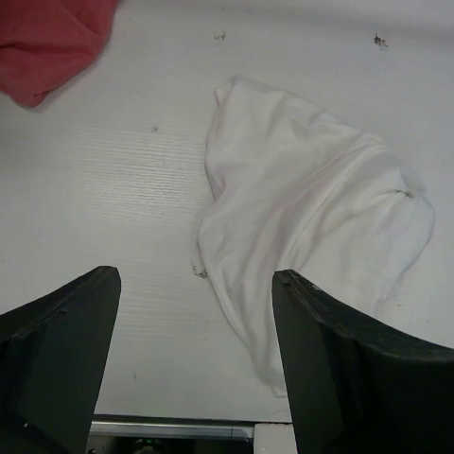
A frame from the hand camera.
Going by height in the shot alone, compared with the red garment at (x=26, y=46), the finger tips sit lower.
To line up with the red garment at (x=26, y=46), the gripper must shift left.
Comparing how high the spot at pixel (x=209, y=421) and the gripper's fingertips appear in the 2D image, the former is lower.
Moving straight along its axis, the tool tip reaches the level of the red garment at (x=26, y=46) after 30 cm.
